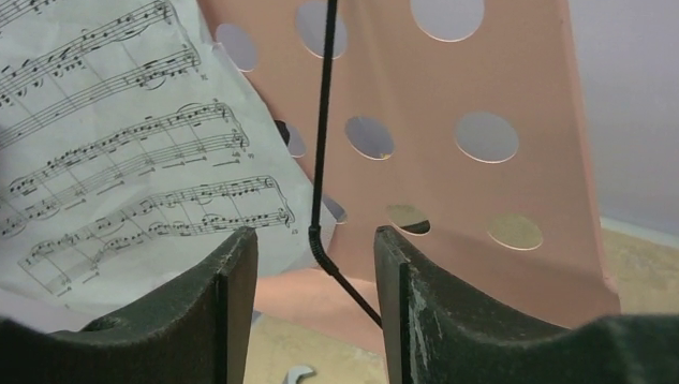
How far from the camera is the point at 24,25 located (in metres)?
0.175

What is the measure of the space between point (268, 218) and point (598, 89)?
1.639ft

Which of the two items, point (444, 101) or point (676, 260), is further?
point (676, 260)

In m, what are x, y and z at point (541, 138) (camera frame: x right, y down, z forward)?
(0.055, -0.015, 0.129)

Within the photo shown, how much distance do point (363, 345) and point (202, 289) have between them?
6.33 inches

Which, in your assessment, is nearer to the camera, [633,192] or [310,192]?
[310,192]

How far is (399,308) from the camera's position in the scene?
3.87 inches

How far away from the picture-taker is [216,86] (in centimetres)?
18.7

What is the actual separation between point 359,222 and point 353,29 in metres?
0.095

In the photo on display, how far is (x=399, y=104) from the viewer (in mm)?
148

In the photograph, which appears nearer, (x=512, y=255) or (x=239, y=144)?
(x=512, y=255)

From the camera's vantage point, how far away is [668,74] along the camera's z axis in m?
0.492

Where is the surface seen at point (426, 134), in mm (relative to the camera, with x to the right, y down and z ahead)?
(28, -18, 151)

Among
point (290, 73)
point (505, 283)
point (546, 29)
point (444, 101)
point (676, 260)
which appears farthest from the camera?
point (676, 260)

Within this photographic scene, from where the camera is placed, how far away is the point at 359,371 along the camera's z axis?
0.714 metres

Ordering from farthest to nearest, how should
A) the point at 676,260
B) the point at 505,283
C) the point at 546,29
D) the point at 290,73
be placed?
the point at 676,260 → the point at 505,283 → the point at 290,73 → the point at 546,29

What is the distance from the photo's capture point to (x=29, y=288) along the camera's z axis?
0.858ft

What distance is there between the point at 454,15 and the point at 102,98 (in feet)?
0.500

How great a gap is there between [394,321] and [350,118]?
0.080 meters

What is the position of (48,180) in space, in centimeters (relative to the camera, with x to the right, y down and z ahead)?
(-14.6, -0.6, 22.6)

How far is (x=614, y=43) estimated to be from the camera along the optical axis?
19.95 inches

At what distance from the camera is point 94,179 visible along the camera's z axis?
0.742 feet
